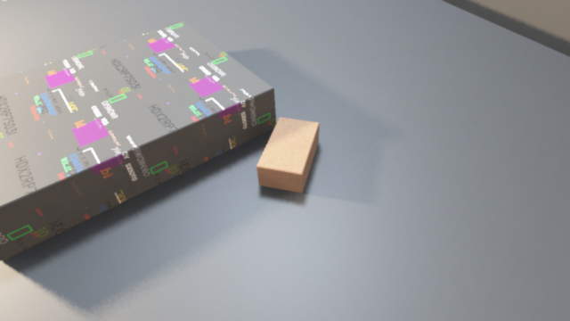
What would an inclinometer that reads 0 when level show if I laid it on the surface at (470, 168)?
0°
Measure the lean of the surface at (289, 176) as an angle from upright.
1°
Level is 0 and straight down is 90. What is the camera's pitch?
44°
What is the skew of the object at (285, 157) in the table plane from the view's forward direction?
17°
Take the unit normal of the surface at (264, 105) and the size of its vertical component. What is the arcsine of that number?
0°
